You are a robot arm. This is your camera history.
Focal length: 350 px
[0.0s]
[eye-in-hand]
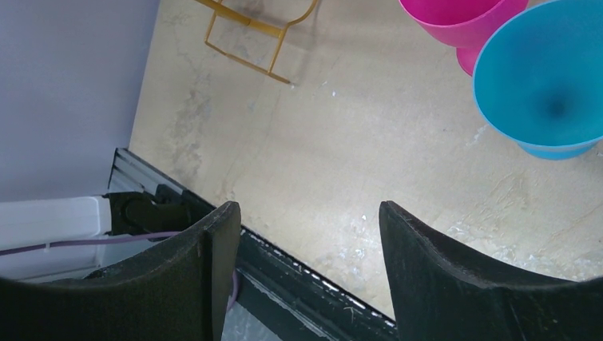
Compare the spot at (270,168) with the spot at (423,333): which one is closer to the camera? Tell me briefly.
Going with the spot at (423,333).
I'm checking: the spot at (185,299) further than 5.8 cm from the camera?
Yes
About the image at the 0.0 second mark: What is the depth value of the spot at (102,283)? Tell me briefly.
Close to 6.3 cm.
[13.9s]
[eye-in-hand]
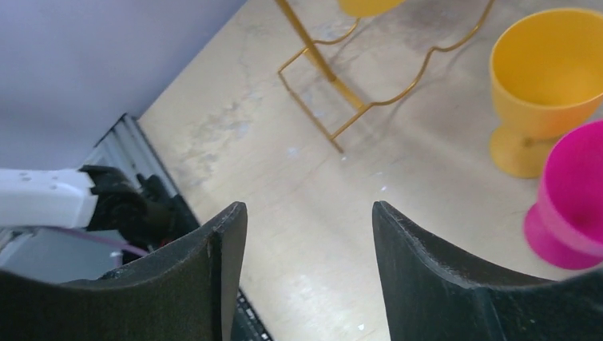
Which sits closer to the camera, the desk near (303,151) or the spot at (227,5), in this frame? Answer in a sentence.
The nearer one is the desk near (303,151).
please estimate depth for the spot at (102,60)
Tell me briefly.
Looks like 63.6 cm.
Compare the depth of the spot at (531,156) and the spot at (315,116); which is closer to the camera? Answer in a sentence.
The spot at (531,156) sits closer.
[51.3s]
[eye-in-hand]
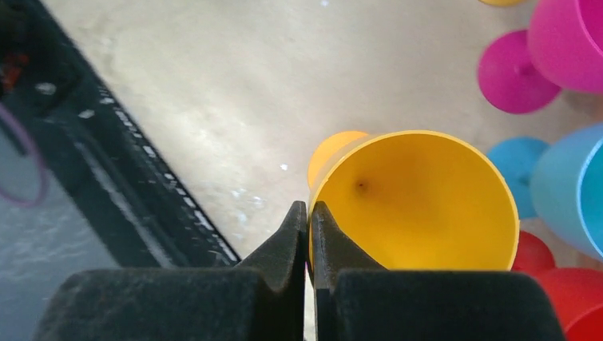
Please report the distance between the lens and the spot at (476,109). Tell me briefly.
Roughly 31.3 cm.
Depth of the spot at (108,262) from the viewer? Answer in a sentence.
I'd estimate 38.6 cm.
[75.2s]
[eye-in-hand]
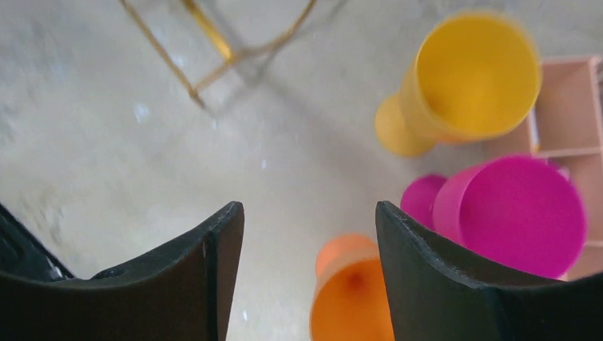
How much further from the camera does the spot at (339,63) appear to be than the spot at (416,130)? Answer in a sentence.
It's 12.9 cm deeper.
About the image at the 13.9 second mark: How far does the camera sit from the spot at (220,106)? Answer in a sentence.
It's 61.7 cm away.
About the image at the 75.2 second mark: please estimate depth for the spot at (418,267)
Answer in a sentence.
I'd estimate 8.8 cm.
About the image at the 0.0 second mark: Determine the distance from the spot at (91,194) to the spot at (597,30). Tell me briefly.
87.9 cm
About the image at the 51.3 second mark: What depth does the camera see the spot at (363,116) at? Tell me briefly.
33.4 cm.
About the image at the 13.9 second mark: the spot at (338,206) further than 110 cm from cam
No
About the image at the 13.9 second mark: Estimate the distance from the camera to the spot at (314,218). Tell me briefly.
46.3 cm.
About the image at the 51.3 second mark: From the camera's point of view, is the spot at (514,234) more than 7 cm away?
Yes
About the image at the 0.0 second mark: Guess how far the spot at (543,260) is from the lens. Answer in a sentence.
That's 31.3 cm.
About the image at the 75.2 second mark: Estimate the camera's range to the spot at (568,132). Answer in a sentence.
I'd say 32.3 cm.
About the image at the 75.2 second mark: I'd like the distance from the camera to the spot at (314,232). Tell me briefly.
Approximately 37.9 cm.
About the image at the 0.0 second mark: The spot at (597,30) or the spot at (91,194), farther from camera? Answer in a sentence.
The spot at (91,194) is further.
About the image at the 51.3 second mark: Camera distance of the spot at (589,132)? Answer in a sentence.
It's about 17.3 cm away.
